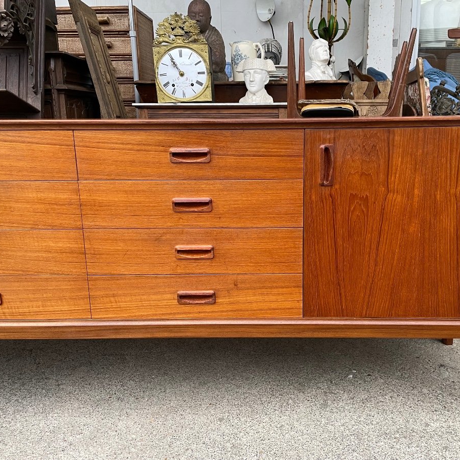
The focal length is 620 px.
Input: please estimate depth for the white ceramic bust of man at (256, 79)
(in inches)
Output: The camera is 96.2 in from the white ceramic bust of man at (256, 79).
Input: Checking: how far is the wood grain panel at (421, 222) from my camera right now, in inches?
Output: Estimated at 71.4 in.
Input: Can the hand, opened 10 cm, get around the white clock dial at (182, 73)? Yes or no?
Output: No
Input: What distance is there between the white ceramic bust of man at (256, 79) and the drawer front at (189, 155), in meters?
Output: My estimate is 0.763 m.
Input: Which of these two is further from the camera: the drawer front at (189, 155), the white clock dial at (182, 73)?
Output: The white clock dial is further.
